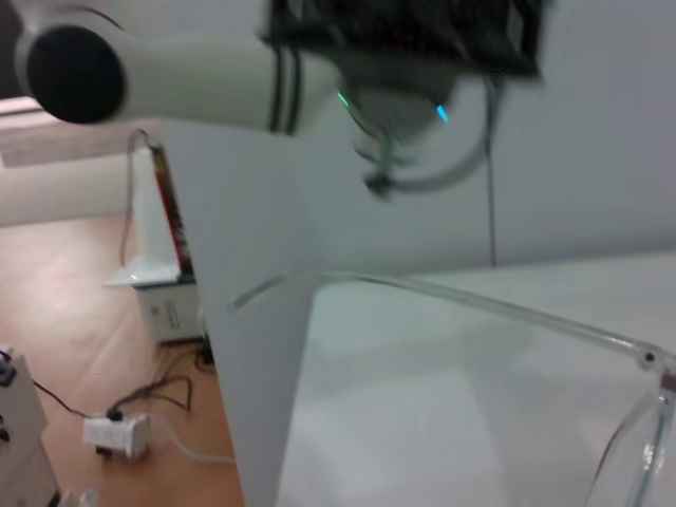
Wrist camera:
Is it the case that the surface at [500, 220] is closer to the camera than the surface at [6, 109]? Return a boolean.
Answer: true
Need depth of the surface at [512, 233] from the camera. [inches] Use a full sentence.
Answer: The estimated depth of the surface at [512, 233] from the camera is 29.6 inches.
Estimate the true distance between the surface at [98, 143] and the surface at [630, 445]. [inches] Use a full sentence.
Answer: The segment joining the surface at [98, 143] and the surface at [630, 445] has a length of 111.7 inches.
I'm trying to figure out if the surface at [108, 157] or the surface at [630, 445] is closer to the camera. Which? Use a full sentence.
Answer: Depth-wise, of the surface at [108, 157] and the surface at [630, 445], the nearer is the surface at [630, 445].
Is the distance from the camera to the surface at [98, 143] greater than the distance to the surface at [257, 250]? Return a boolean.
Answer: true
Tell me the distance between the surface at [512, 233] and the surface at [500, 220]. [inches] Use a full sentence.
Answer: The surface at [512, 233] and the surface at [500, 220] sit about 0.9 inches from each other.
